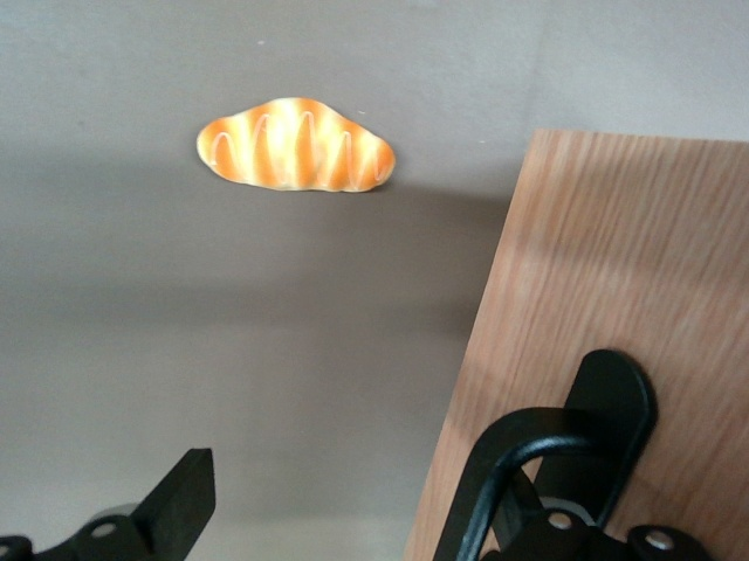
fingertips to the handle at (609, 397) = 8.8 centimeters
